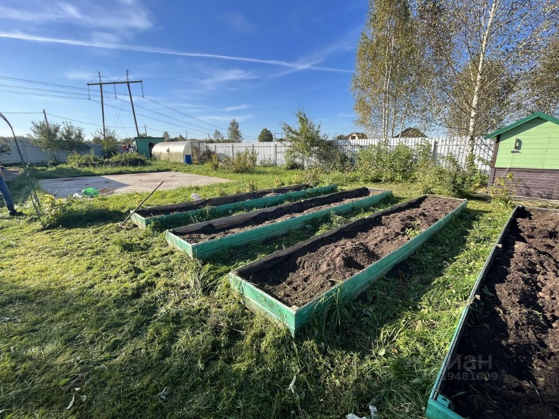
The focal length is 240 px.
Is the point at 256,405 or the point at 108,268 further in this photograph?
the point at 108,268

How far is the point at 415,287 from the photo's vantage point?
2635mm

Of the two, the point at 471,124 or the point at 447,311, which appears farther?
the point at 471,124

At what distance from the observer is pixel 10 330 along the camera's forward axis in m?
2.15

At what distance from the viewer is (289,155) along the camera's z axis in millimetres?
14695

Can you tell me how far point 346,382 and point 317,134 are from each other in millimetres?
12614

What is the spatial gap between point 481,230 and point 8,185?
52.6ft

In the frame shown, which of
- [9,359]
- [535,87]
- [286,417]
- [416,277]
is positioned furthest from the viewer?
[535,87]

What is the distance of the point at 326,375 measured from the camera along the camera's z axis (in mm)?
1706

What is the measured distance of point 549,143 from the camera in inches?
237

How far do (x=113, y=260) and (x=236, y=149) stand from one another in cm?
1688

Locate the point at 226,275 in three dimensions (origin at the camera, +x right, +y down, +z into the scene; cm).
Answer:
(-61, 77, 272)

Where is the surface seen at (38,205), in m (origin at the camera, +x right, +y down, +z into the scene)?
(-5.49, -0.09, 5.38)

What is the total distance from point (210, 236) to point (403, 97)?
14.9 metres

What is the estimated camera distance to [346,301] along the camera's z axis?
7.54 ft

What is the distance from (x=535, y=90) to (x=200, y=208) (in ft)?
42.7

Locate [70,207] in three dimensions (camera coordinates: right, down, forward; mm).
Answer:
(-4697, -43, 5309)

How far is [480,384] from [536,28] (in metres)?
11.9

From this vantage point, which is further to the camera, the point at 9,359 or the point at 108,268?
the point at 108,268

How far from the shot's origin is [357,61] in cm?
1480

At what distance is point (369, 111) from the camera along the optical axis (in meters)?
16.1

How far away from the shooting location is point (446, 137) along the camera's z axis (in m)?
10.2

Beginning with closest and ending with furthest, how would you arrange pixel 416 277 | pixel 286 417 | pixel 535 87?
pixel 286 417 < pixel 416 277 < pixel 535 87
